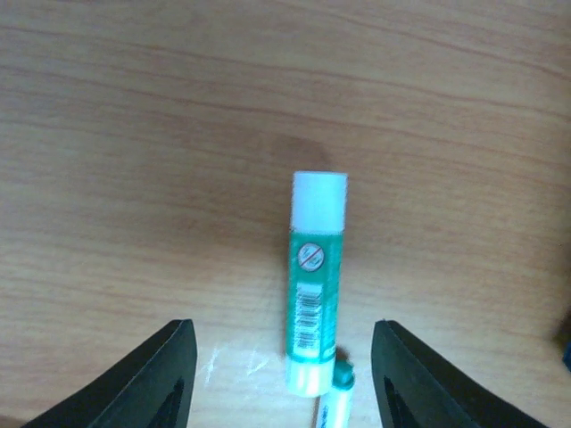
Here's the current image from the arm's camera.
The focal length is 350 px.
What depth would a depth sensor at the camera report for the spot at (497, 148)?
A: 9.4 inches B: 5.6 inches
B
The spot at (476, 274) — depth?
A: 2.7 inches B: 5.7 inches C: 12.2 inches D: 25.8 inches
B
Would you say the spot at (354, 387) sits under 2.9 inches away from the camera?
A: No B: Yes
A
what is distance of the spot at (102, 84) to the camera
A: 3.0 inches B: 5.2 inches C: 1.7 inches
B
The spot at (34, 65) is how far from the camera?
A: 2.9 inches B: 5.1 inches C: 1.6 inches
B
